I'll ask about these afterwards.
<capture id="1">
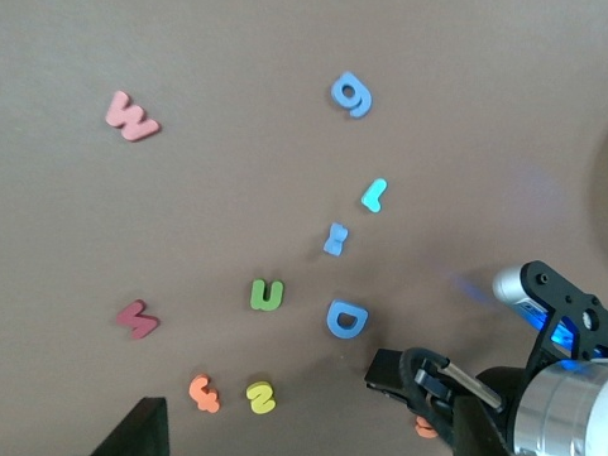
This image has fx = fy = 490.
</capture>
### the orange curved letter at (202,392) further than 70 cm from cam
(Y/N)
N

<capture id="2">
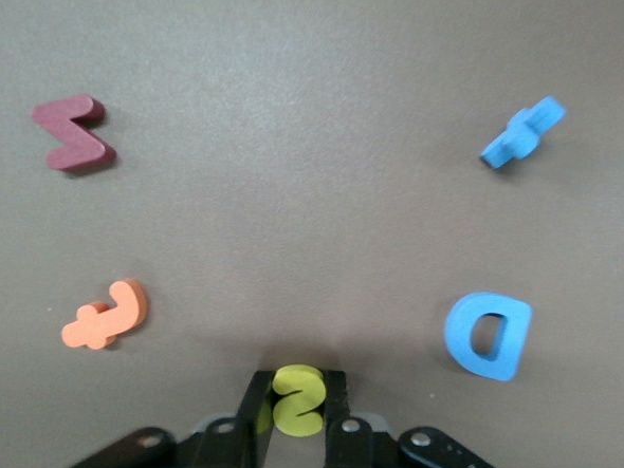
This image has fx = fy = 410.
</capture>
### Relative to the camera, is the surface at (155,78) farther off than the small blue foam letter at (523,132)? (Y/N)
Y

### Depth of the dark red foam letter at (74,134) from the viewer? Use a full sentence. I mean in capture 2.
The z-distance from the camera to the dark red foam letter at (74,134) is 15.0 cm.

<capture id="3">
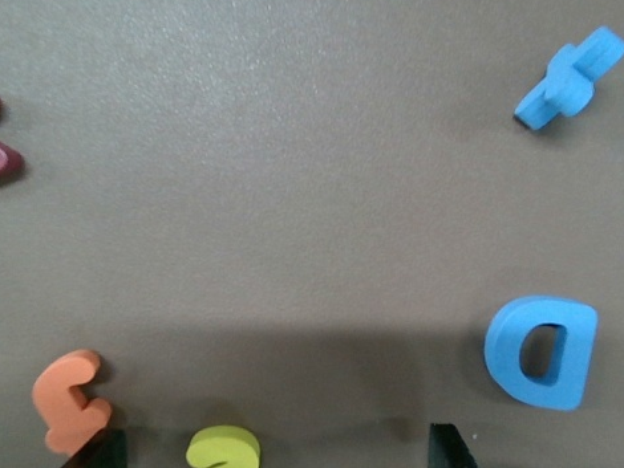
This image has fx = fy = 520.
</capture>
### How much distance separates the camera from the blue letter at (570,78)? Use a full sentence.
The camera sees the blue letter at (570,78) at a depth of 12.6 cm.

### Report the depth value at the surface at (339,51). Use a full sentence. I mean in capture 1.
Along the camera's viewing axis, the surface at (339,51) is 38.6 cm out.

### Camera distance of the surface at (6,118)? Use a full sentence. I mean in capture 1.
The distance from the camera to the surface at (6,118) comes out to 35.4 cm.

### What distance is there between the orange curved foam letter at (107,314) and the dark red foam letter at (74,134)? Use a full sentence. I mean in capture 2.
The Euclidean distance from the orange curved foam letter at (107,314) to the dark red foam letter at (74,134) measures 6.6 cm.

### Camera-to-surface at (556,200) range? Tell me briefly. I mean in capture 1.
The surface at (556,200) sits 43.7 cm from the camera.

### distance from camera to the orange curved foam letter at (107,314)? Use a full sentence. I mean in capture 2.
Measured from the camera, the orange curved foam letter at (107,314) is 15.1 cm away.

